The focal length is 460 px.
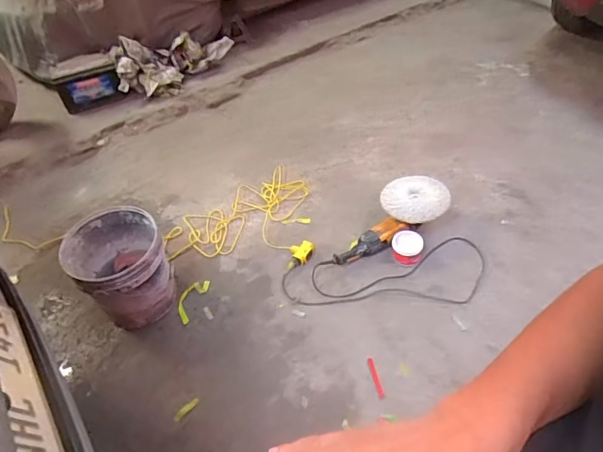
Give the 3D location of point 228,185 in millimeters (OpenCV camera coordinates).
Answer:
(-314, -174, 1971)

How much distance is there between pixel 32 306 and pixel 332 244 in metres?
1.101

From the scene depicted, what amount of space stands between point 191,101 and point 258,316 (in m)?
1.319

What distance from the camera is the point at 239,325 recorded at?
5.045 ft

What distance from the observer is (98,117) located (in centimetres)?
222.1

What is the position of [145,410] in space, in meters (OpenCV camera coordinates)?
(-0.485, 0.573, 1.413)

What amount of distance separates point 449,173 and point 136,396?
146.2 centimetres

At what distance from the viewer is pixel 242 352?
146.3 centimetres

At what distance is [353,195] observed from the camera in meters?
1.943

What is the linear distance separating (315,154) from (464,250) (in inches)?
31.09

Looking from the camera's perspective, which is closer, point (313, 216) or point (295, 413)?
point (295, 413)

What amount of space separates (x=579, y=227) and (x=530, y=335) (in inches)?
65.76

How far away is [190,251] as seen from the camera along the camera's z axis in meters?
1.749

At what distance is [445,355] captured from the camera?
141.4cm

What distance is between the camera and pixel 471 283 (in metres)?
1.589

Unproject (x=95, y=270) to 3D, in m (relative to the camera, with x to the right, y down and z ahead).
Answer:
(-0.686, 0.147, 1.517)

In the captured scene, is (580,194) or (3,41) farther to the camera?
(3,41)

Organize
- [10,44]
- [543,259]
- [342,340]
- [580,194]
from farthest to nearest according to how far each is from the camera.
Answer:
1. [10,44]
2. [580,194]
3. [543,259]
4. [342,340]

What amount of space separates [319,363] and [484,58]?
6.731 ft

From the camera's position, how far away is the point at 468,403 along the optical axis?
316mm

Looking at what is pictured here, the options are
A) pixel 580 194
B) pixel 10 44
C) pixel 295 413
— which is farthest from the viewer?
pixel 10 44

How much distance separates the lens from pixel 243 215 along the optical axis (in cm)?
185.9

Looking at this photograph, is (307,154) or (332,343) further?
(307,154)
